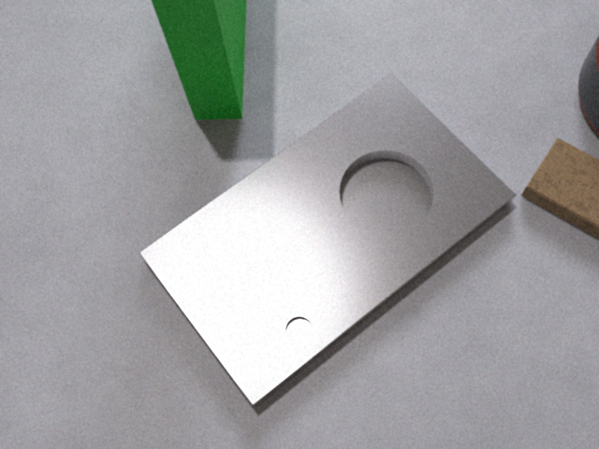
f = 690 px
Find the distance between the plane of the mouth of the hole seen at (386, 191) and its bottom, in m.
0.008
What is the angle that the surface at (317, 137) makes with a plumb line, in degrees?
90
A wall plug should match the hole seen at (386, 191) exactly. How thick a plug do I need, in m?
0.045
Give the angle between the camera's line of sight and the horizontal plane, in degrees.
68
